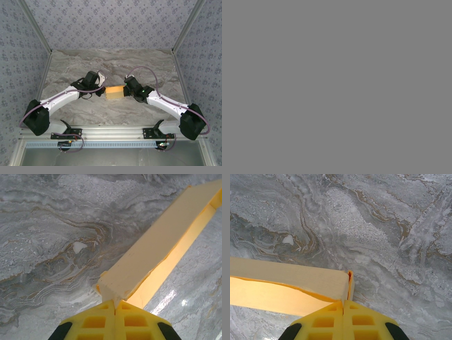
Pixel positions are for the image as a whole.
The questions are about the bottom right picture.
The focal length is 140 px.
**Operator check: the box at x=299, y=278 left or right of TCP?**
left

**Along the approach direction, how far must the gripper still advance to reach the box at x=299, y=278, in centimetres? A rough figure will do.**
around 2 cm

